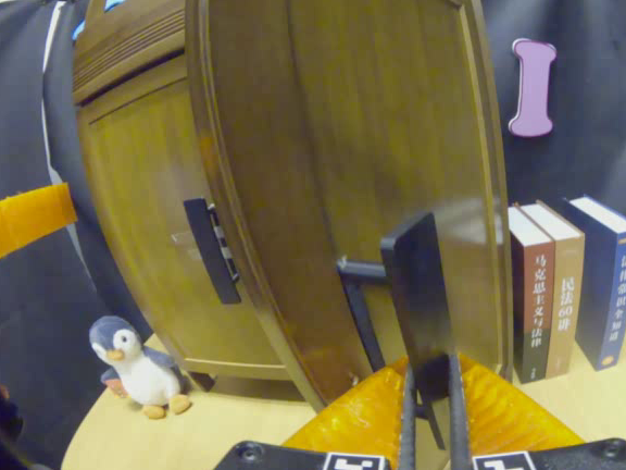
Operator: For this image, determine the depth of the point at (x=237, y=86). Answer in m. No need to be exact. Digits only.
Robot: 0.12
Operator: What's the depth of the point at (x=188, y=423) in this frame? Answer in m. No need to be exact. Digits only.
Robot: 0.58
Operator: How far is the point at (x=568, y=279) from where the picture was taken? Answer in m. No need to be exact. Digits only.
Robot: 0.34
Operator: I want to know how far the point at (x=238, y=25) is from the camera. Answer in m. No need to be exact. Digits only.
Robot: 0.11
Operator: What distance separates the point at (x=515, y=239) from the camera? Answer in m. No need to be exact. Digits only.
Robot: 0.38
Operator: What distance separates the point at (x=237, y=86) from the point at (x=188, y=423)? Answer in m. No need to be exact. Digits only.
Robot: 0.71
